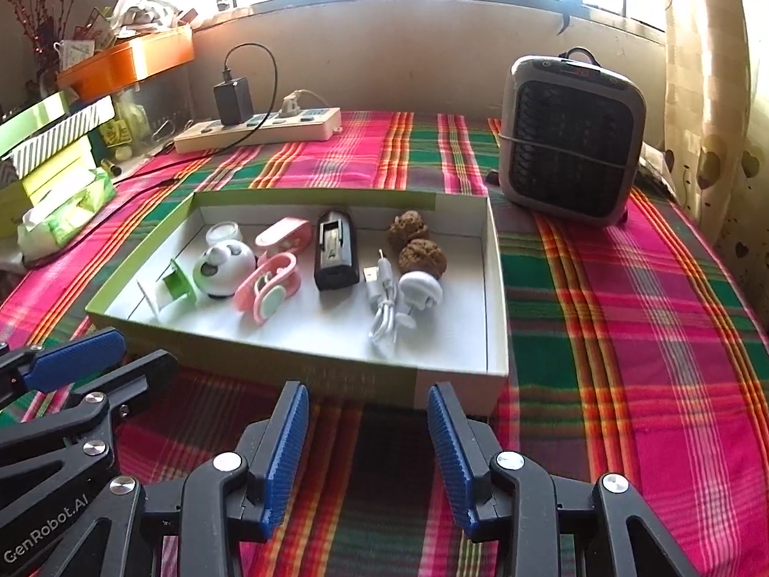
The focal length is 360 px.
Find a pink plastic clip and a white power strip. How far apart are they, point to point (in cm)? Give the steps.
Pink plastic clip: pixel (277, 279), depth ≈ 21.2 cm
White power strip: pixel (319, 124), depth ≈ 42.0 cm
Difference across the image ≈ 21.0 cm
Depth difference = 42.0 - 21.2 = 20.8 cm
Total distance = sqrt(difference across the image^2 + depth difference^2) = sqrt(21.0^2 + 20.8^2) = 29.6 cm
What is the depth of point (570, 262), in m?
0.232
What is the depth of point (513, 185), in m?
0.272
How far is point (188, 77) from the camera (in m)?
0.566
